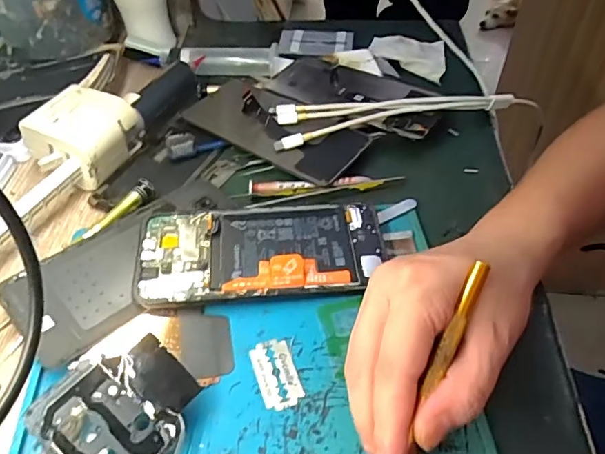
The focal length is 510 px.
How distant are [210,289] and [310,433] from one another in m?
0.10

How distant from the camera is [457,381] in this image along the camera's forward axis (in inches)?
8.92

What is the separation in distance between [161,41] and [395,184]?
30.7 cm

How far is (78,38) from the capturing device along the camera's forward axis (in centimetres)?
49.7

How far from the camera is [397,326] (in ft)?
0.77

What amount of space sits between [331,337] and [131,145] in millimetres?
243

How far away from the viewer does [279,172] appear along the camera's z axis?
1.313ft

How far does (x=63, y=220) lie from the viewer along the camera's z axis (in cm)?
38.1

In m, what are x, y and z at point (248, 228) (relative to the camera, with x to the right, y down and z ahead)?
(-0.037, 0.001, 0.344)

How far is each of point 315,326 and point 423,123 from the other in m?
0.20

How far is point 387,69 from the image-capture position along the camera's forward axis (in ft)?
1.60

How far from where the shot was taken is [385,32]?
543mm

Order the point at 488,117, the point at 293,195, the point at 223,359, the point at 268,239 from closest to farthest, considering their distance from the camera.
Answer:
the point at 223,359
the point at 268,239
the point at 293,195
the point at 488,117

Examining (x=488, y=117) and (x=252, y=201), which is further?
(x=488, y=117)

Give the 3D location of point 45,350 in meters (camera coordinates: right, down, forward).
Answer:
(-0.147, 0.071, 0.289)

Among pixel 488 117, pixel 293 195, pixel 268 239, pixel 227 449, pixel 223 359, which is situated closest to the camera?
pixel 227 449

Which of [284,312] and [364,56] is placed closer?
[284,312]

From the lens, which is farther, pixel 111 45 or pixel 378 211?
pixel 111 45

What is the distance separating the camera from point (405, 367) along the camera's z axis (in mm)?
226

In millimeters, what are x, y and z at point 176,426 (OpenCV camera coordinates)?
(-65, 103, 259)

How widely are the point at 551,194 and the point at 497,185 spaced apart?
9.1 cm

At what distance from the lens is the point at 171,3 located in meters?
0.61
